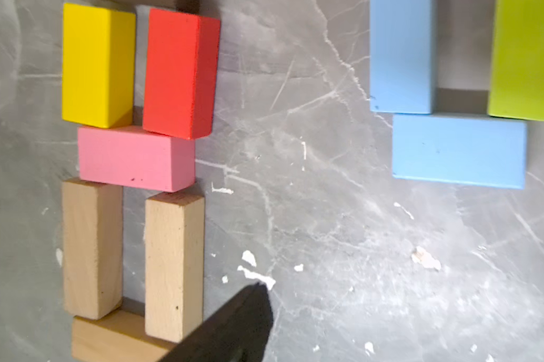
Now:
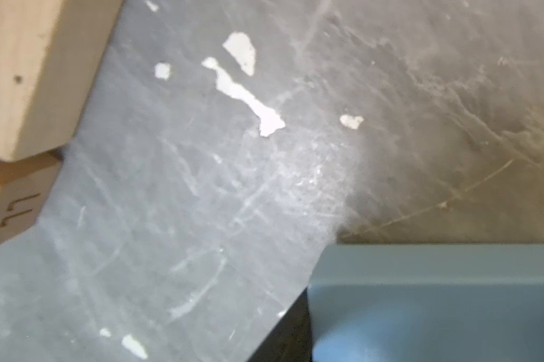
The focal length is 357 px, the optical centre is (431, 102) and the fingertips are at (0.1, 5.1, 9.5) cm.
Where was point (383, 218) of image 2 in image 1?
[330, 307]
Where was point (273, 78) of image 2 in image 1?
[264, 263]
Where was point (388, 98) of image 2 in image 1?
[308, 251]
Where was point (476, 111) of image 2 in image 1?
[344, 240]
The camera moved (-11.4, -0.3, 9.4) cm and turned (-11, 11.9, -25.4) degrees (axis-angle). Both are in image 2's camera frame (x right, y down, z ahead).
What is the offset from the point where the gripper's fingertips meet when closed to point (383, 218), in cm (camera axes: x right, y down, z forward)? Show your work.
Same point in image 1: (330, 307)
Lens distortion: small
With the camera's turn undone = (330, 307) rotated by (11, -11.9, 25.4) degrees = (188, 163)
Parallax in x = 188 − 383 = -195 px
Pixels from centre = 188 − 431 = -243 px
Depth = (focal length × move right − pixels from centre × move ahead) / parallax = (357 × (-11.4) − (-243) × 9.4) / (-195) = (-4069.8 − (-2284.2)) / (-195) = -1785.6 / (-195) = 9.2 cm
Right of the camera ≈ -1.2 cm
Down from the camera ≈ 2.8 cm
From the fingertips = (right, down, depth) − fingertips = (-1.2, 2.8, 9.2) − (0.1, 5.1, 9.5) = (-1.3, -2.3, -0.3) cm
Would closing now pinch that exact spot? no
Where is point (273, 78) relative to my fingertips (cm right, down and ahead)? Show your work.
Same point in image 1: (264, 263)
Lens distortion: small
With the camera's turn undone = (264, 263) rotated by (11, -11.9, 25.4) degrees = (130, 95)
Parallax in x = 130 − 273 = -143 px
Pixels from centre = 130 − 431 = -301 px
Depth = (focal length × move right − pixels from centre × move ahead) / parallax = (357 × (-11.4) − (-301) × 9.4) / (-143) = (-4069.8 − (-2829.4)) / (-143) = -1240.4 / (-143) = 8.7 cm
Right of the camera = (x − centre x) × depth / focal length = (273 − 431) × 8.7 / 357 = -3.9 cm
Down from the camera = (y − centre y) × depth / focal length = (78 − 102) × 8.7 / 357 = -0.6 cm
From the fingertips = (right, down, depth) − fingertips = (-3.9, -0.6, 8.7) − (0.1, 5.1, 9.5) = (-4.0, -5.7, -0.8) cm
Would closing now pinch that exact spot? no
